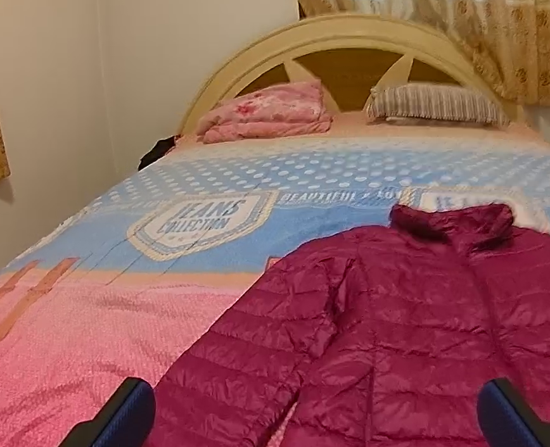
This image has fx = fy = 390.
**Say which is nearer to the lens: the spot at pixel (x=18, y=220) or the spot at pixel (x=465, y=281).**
spot at pixel (x=465, y=281)

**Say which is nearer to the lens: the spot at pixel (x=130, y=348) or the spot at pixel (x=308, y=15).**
spot at pixel (x=130, y=348)

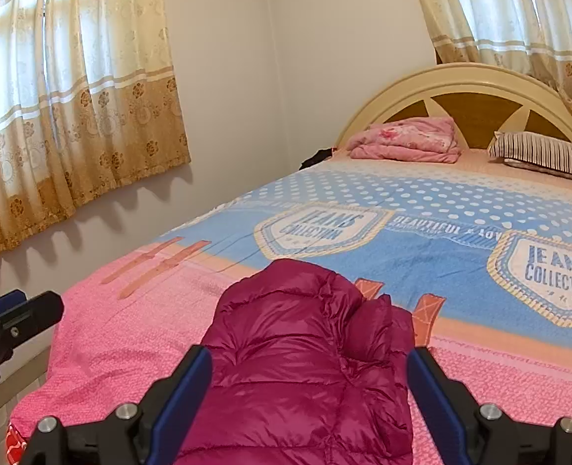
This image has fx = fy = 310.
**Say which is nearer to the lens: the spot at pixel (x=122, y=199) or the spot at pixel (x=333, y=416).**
spot at pixel (x=333, y=416)

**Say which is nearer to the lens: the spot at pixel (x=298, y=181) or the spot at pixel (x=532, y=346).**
spot at pixel (x=532, y=346)

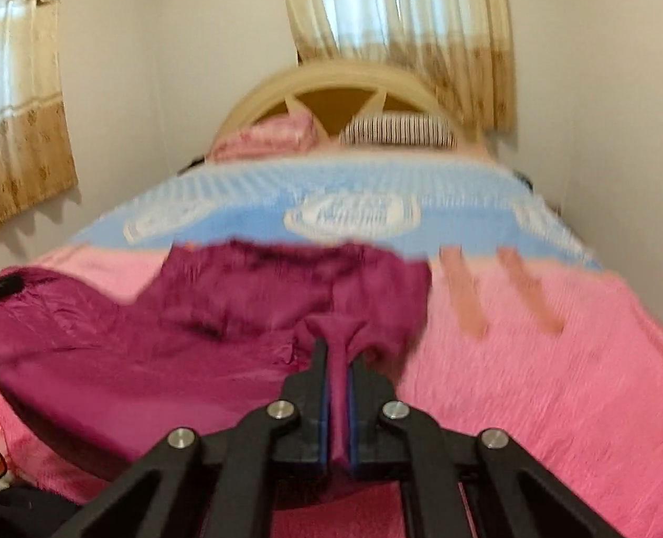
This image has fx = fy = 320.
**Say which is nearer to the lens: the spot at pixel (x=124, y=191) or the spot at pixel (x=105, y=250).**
spot at pixel (x=105, y=250)

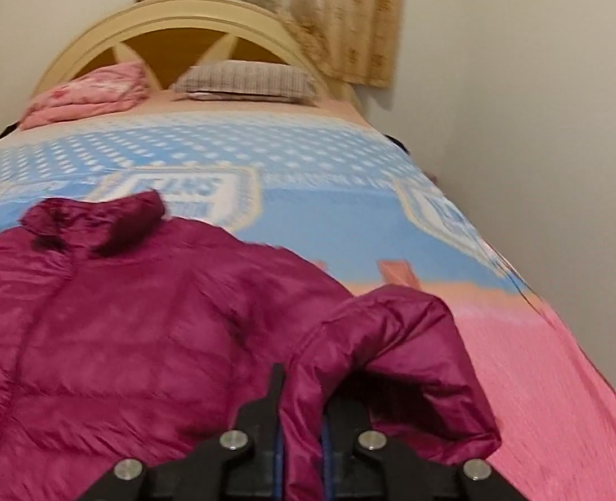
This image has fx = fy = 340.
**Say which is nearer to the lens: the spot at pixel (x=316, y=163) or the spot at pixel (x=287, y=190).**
spot at pixel (x=287, y=190)

